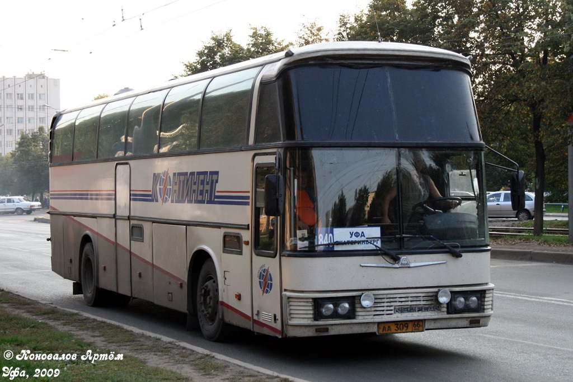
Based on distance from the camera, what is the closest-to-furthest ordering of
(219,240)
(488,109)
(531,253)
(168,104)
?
(219,240) < (168,104) < (531,253) < (488,109)

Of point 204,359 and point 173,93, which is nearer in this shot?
point 204,359

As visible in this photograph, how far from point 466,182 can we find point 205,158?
10.9 ft

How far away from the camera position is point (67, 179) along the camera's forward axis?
49.6 feet

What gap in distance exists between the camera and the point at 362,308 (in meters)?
7.82

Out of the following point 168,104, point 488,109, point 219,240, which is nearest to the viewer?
point 219,240

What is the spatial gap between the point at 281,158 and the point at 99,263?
6679mm

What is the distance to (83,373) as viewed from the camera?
7.21 meters

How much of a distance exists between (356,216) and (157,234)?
14.1ft

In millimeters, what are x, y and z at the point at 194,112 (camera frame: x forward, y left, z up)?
(10438, 1208, 1028)

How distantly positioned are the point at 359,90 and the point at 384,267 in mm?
1835

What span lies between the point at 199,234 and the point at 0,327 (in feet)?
9.11

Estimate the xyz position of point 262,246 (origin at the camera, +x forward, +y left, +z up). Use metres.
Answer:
(8.41, 0.25, -0.59)

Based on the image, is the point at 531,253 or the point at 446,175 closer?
the point at 446,175

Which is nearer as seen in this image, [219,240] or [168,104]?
[219,240]

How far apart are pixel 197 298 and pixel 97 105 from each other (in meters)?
5.67

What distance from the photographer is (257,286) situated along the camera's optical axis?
337 inches

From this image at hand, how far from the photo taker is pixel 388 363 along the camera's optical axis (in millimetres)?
8297

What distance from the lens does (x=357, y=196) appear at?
312 inches

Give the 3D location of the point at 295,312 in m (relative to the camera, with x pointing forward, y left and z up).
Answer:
(7.81, -0.09, -1.19)

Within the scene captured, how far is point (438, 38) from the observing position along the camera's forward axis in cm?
2600

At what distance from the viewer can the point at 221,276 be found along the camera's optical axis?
9430 mm

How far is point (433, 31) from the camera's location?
2764 cm
